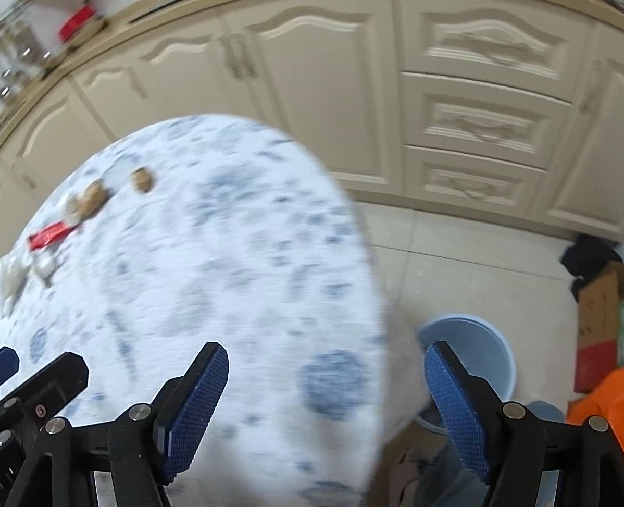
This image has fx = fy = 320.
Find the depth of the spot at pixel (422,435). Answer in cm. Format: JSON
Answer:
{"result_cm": 68.1}
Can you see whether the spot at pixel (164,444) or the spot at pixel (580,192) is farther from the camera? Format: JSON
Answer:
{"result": "spot at pixel (580,192)"}
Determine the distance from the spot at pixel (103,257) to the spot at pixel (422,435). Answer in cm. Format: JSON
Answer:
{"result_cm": 77.9}
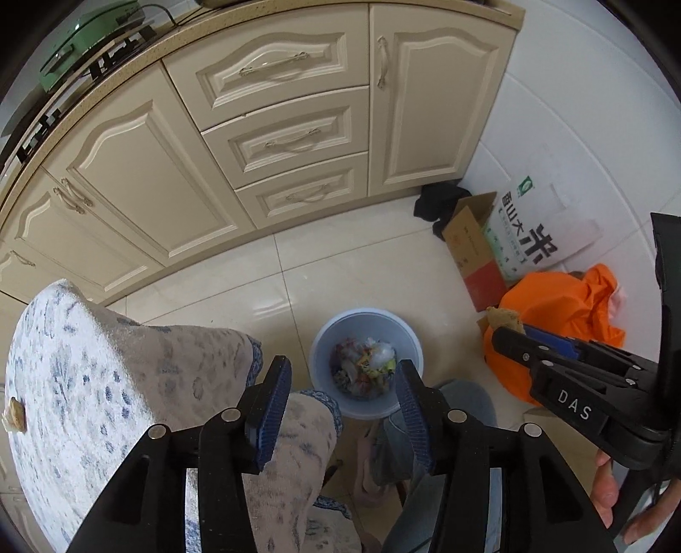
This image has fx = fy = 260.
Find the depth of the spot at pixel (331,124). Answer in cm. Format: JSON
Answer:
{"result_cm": 54.4}
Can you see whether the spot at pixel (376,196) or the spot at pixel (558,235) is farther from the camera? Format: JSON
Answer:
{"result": "spot at pixel (376,196)"}
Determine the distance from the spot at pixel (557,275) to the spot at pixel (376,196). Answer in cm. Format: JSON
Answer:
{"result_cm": 66.5}
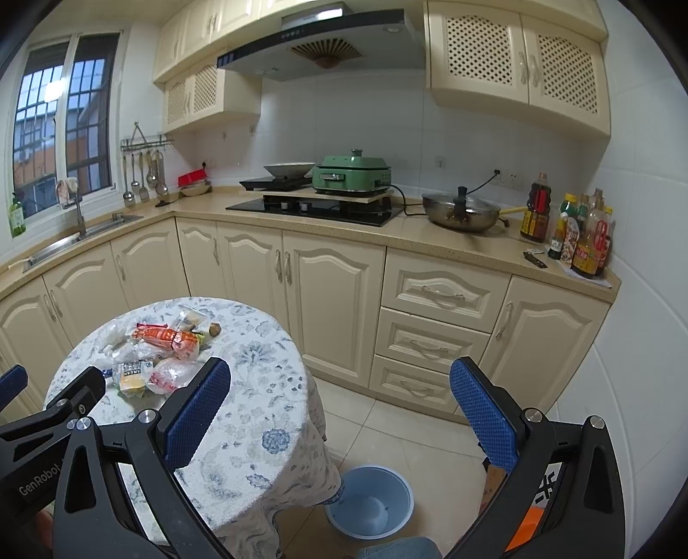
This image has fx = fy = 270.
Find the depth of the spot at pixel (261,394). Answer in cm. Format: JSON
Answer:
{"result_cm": 35.8}
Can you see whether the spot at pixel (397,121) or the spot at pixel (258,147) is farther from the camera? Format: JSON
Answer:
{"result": "spot at pixel (258,147)"}
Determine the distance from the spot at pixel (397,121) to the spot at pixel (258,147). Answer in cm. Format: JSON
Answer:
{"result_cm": 89.1}
